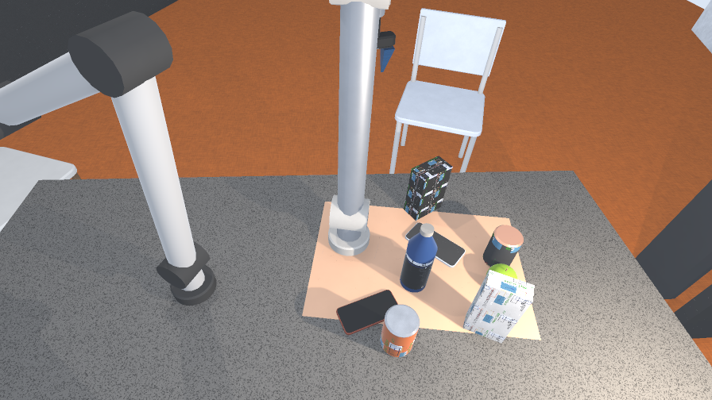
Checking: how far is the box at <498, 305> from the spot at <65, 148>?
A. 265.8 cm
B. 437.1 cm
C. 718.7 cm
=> A
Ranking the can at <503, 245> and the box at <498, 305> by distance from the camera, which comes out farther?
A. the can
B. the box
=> A
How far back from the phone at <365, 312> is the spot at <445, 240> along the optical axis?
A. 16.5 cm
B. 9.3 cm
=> A
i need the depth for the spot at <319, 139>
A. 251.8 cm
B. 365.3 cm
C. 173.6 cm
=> A
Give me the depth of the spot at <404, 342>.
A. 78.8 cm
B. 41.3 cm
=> A
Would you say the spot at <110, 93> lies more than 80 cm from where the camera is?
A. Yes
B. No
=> B
